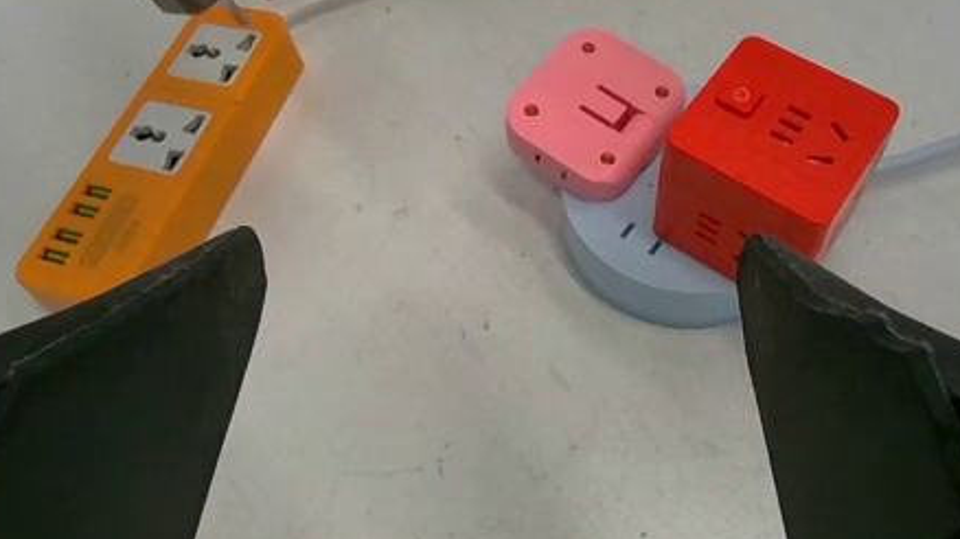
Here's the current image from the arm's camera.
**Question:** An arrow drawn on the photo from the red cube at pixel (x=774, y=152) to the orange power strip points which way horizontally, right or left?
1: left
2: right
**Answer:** 1

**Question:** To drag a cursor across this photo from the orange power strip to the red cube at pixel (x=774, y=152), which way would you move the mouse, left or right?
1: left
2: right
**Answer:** 2

